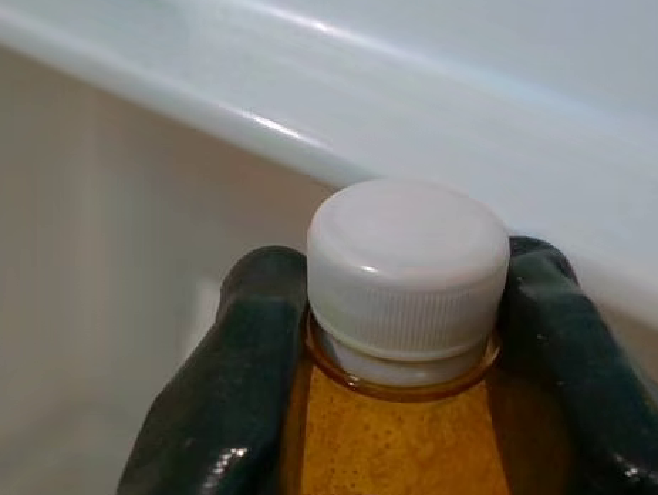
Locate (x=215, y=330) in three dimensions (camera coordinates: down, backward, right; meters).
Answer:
(0.010, -0.070, -0.014)

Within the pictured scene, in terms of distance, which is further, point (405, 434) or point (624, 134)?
point (624, 134)

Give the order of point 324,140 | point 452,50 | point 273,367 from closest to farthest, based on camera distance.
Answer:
point 273,367 → point 324,140 → point 452,50

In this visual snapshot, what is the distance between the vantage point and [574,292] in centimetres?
7.3

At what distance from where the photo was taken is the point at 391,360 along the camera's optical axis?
2.88 inches

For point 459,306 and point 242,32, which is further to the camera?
point 242,32

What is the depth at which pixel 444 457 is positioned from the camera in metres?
0.08

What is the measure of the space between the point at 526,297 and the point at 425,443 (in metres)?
0.03

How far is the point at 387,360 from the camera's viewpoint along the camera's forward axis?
0.241 feet

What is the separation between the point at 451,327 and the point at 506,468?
27 millimetres

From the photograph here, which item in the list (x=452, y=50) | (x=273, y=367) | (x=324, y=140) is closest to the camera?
(x=273, y=367)

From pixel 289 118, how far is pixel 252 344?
0.181 ft

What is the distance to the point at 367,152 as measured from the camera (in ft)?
0.33

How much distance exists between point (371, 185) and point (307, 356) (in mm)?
27

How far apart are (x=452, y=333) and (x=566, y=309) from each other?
0.047ft

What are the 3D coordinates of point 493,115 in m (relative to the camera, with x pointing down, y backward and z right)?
(-0.031, -0.132, 0.039)

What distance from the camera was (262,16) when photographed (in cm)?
16.1

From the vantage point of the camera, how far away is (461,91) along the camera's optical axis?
0.456 ft

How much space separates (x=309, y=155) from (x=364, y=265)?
35mm

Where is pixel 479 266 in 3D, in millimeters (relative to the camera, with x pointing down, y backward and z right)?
(2, -71, 19)

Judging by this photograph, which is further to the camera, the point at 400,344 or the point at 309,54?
the point at 309,54

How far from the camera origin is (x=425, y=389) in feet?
0.25

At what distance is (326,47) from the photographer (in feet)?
0.50
